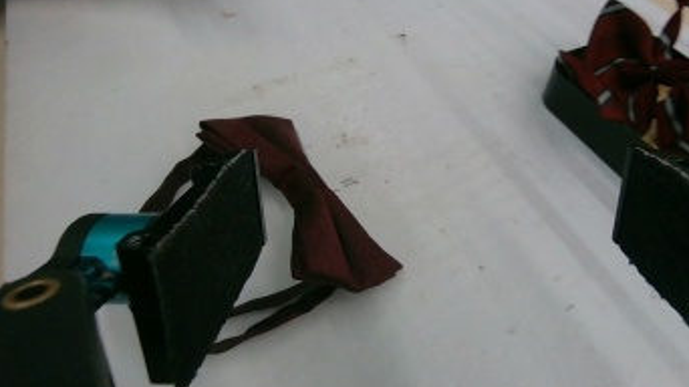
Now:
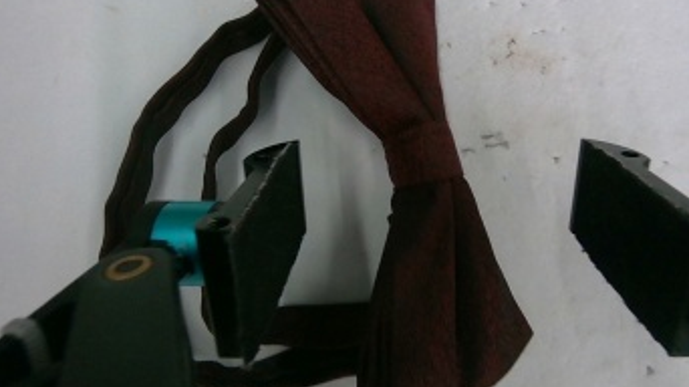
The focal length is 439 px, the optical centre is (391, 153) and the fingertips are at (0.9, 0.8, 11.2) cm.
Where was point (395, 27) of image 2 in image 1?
[273, 134]
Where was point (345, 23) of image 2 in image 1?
[245, 134]
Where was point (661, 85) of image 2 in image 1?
[431, 132]
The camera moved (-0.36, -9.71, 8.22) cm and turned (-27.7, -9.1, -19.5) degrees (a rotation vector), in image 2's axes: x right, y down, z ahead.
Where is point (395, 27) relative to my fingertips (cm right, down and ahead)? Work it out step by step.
Same point in image 1: (273, 134)
Lens distortion: small
With the camera's turn undone = (273, 134) rotated by (27.7, 9.1, 19.5) degrees = (386, -129)
Parallax in y = -129 - 27 = -156 px
Pixels from centre = -129 - 153 = -282 px
Depth = (focal length * move down - pixels from centre * move ahead) / parallax = (439 * (-9.71) - (-282) * 8.22) / (-156) = (-4262.69 - (-2318.04)) / (-156) = -1944.65 / (-156) = 12.5 cm
Right of the camera = (x - centre x) * depth / focal length = (395 - 391) * 12.5 / 439 = 0.1 cm
Down from the camera = (y - centre y) * depth / focal length = (27 - 153) * 12.5 / 439 = -3.6 cm
Offset = (right, down, depth) - fingertips = (0.1, -3.6, 12.5) - (0.9, 0.8, 11.2) = (-0.8, -4.4, 1.3) cm
Would closing now pinch that exact spot? no
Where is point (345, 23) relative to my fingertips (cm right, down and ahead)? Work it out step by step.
Same point in image 1: (245, 134)
Lens distortion: small
With the camera's turn undone = (245, 134) rotated by (27.7, 9.1, 19.5) degrees = (357, -138)
Parallax in y = -138 - 23 = -161 px
Pixels from centre = -138 - 153 = -291 px
Depth = (focal length * move down - pixels from centre * move ahead) / parallax = (439 * (-9.71) - (-291) * 8.22) / (-161) = (-4262.69 - (-2392.02)) / (-161) = -1870.67 / (-161) = 11.6 cm
Right of the camera = (x - centre x) * depth / focal length = (345 - 391) * 11.6 / 439 = -1.2 cm
Down from the camera = (y - centre y) * depth / focal length = (23 - 153) * 11.6 / 439 = -3.4 cm
Offset = (right, down, depth) - fingertips = (-1.2, -3.4, 11.6) - (0.9, 0.8, 11.2) = (-2.1, -4.2, 0.4) cm
Would closing now pinch that exact spot? no
